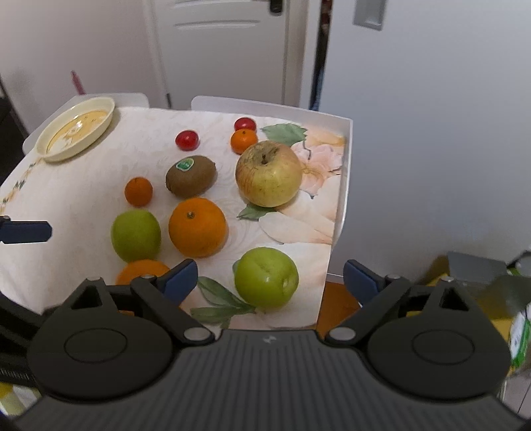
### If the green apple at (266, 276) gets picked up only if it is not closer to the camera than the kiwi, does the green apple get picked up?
no

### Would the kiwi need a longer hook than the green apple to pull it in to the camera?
yes

